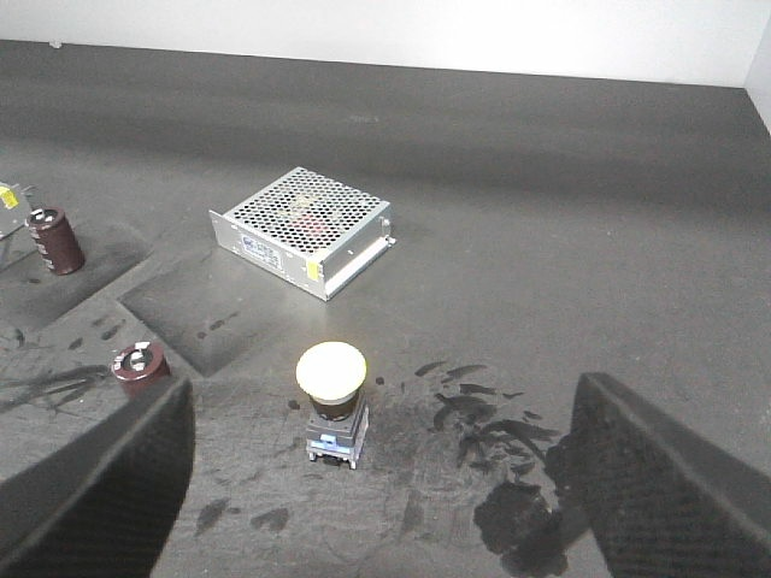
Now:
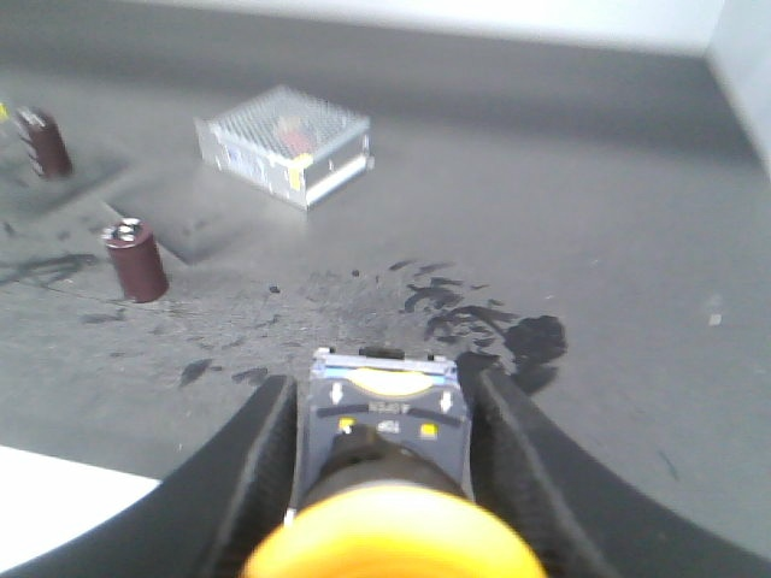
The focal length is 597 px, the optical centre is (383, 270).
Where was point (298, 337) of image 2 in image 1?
[320, 467]
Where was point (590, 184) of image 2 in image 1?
[628, 258]
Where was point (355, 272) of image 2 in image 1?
[379, 380]
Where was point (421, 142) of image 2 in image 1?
[444, 212]
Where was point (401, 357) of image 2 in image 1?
moved
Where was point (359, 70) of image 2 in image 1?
[377, 125]
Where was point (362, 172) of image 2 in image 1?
[384, 251]
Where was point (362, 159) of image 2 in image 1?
[382, 239]
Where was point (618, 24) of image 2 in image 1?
[648, 61]
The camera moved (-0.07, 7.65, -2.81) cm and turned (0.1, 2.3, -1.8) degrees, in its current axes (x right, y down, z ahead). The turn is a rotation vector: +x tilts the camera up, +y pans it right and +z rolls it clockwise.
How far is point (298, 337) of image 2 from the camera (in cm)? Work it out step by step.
Match in image 1: (320, 467)
Lens distortion: small
Corrected for the turn = (320, 467) rotated by (-0.1, -2.3, 1.8) degrees = (289, 467)
Parallax in y = 467 - 337 = 130 px
Pixels from centre = 467 - 270 = 197 px
Depth = (focal length * move down - pixels from centre * move ahead) / parallax = (597 * 7.65 - 197 * (-2.81)) / 130 = (4567.05 - (-553.57)) / 130 = 5120.62 / 130 = 39.4 cm
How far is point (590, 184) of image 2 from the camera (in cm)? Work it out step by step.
Match in image 1: (628, 258)
Lens distortion: small
Corrected for the turn = (628, 258) rotated by (-0.1, -2.3, 1.8) degrees = (601, 266)
Parallax in y = 266 - 184 = 82 px
Pixels from centre = 266 - 270 = -4 px
Depth = (focal length * move down - pixels from centre * move ahead) / parallax = (597 * 7.65 - (-4) * (-2.81)) / 82 = (4567.05 - 11.24) / 82 = 4555.81 / 82 = 55.6 cm
